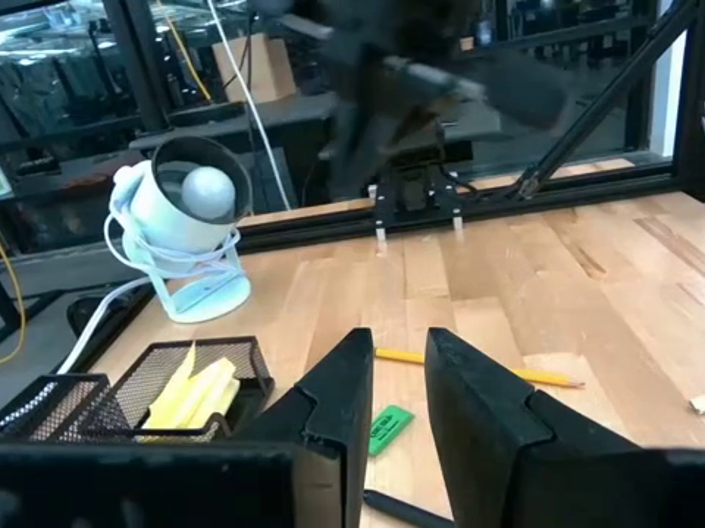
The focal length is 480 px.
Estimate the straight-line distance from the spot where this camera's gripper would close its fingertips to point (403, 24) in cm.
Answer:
19.9

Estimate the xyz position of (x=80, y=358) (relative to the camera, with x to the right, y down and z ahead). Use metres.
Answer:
(-0.280, 0.097, 0.486)

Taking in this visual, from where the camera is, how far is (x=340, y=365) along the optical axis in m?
0.08

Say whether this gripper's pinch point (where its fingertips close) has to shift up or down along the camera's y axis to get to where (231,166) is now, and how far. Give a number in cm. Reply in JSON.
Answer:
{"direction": "up", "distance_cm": 13.0}

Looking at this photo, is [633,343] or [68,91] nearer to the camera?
[633,343]

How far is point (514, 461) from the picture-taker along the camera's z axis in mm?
59

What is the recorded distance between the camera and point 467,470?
2.98 inches

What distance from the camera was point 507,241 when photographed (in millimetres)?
596

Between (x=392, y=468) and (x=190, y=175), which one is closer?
(x=392, y=468)

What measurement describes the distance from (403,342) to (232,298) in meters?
0.23

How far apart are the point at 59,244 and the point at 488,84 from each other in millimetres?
3855

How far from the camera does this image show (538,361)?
0.39 meters

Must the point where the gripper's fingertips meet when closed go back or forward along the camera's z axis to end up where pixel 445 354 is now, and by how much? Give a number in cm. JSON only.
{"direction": "back", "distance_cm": 2.0}

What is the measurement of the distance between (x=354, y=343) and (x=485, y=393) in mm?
31

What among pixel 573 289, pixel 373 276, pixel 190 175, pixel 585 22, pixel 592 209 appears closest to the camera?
pixel 573 289

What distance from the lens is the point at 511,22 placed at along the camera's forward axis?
2993mm

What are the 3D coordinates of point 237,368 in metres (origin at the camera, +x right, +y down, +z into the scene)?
(-0.100, 0.091, 0.411)

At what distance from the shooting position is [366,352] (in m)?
0.09

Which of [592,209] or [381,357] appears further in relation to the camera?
[592,209]

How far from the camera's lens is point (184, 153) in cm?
52.4

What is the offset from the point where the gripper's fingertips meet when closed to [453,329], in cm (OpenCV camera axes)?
(8.4, 4.1, 33.8)

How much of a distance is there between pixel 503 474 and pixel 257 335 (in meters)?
0.46

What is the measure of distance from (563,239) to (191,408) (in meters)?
0.46

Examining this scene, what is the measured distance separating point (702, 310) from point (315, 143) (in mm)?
756

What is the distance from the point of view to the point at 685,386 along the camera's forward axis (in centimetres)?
33.3

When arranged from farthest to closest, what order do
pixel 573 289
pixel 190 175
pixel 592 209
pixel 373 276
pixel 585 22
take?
pixel 585 22 → pixel 592 209 → pixel 373 276 → pixel 190 175 → pixel 573 289

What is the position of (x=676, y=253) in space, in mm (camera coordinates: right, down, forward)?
(343, -12, 497)
